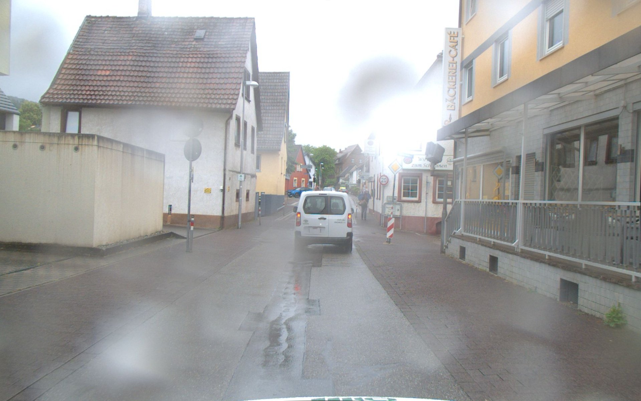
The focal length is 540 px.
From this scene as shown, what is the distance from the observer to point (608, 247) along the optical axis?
7.32 m

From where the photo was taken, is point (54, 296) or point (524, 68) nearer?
point (54, 296)

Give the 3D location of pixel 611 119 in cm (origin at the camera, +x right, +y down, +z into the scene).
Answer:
(536, -139, 1012)

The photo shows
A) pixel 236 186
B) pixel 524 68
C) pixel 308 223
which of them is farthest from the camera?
pixel 236 186

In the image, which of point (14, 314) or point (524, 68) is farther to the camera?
point (524, 68)

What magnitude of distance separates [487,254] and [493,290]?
8.35ft

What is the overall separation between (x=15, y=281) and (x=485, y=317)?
728 centimetres

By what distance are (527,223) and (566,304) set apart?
7.55 ft

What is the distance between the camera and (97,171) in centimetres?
1215

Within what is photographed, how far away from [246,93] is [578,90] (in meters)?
17.1

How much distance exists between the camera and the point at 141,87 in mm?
24722

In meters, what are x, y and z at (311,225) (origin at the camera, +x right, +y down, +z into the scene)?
(-0.42, 0.78, 15.73)

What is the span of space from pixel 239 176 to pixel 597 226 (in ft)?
61.2

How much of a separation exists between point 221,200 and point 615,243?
18736 millimetres

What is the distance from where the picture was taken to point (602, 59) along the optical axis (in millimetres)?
7130

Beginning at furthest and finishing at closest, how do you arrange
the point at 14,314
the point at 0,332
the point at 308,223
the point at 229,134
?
1. the point at 229,134
2. the point at 308,223
3. the point at 14,314
4. the point at 0,332

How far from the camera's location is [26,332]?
18.5ft

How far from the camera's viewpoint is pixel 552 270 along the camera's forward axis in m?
8.67

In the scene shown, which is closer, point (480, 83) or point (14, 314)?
point (14, 314)

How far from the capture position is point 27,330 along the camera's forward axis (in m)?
5.80

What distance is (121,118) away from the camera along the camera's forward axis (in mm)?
24183

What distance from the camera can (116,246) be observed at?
1329 cm

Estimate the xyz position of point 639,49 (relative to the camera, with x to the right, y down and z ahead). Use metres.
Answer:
(3.70, -1.66, 6.36)
